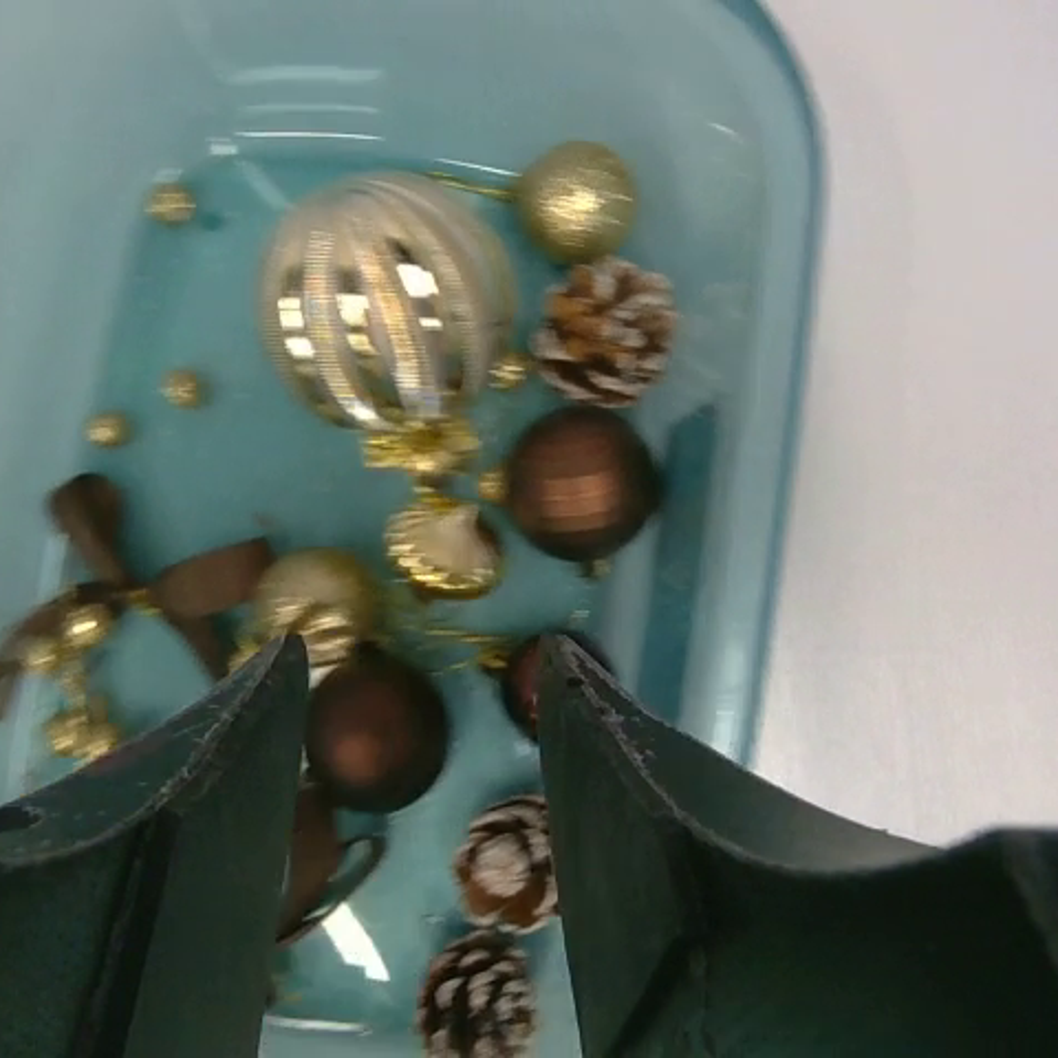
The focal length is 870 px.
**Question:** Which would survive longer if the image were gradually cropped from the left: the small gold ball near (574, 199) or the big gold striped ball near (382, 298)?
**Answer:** the small gold ball

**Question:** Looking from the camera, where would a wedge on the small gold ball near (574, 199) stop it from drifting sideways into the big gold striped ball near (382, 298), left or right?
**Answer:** left

